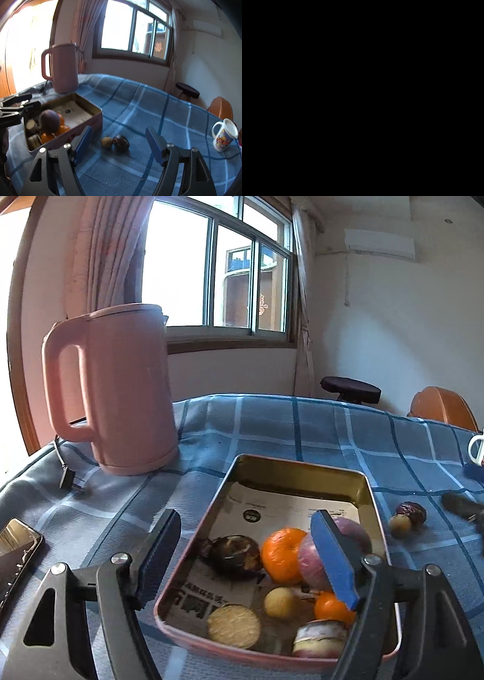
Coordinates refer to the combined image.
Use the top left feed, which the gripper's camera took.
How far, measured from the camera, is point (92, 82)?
435 mm

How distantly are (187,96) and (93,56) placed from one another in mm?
1938

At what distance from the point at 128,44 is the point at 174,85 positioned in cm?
163.6

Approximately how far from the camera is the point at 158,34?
1.460 meters

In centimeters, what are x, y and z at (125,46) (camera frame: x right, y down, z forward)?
(12.5, -91.7, 129.6)

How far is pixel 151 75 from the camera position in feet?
5.859

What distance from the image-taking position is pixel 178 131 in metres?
0.240

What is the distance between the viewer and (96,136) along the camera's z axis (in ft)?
0.691

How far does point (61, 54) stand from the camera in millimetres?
301

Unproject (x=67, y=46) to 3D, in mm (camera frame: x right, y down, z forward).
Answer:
(-215, -242, 293)

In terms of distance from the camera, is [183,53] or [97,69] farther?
[183,53]

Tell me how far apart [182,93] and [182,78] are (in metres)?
0.606

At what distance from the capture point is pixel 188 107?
28.4cm

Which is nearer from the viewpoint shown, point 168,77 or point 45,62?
point 45,62

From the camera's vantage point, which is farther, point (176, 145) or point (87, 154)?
point (176, 145)

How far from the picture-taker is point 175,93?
2.126m

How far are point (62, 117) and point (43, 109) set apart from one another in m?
0.090
